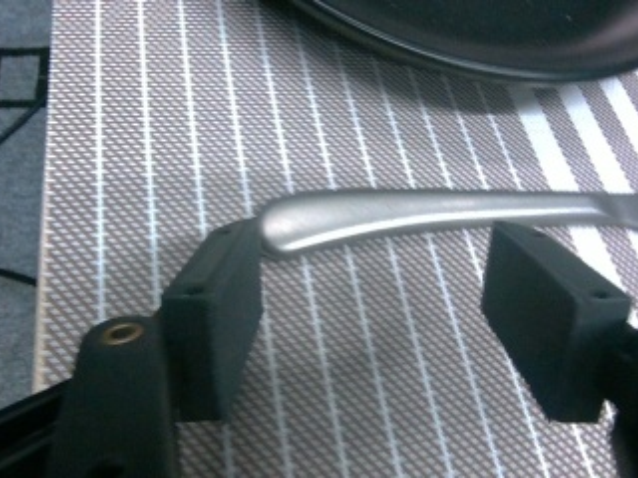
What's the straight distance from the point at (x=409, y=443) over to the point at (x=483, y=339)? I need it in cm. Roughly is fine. 4cm
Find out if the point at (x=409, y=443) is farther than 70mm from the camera yes
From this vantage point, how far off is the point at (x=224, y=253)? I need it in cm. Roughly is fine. 8cm
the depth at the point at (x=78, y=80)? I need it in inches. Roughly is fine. 5in
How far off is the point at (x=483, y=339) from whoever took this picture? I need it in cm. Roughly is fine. 12cm
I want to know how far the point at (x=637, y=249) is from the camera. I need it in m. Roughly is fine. 0.14m
